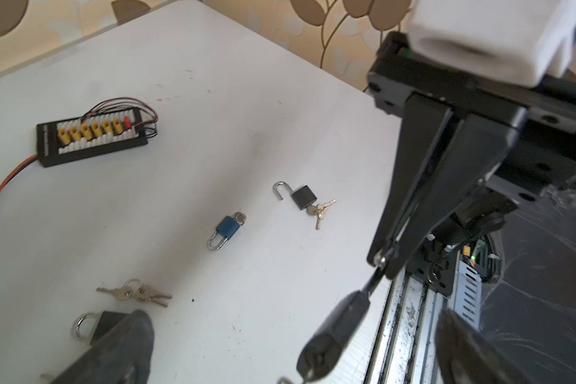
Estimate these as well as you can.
The blue padlock at (226, 229) lies to the gripper's left.
The open shackle at (280, 184) lies to the gripper's left.
Measured along the approach axis, the fingertips are short of the blue padlock at (226, 229) by 26.3 centimetres.
Moving straight along its axis, the tool tip reaches the level of the open shackle at (280, 184) after 35.3 centimetres.
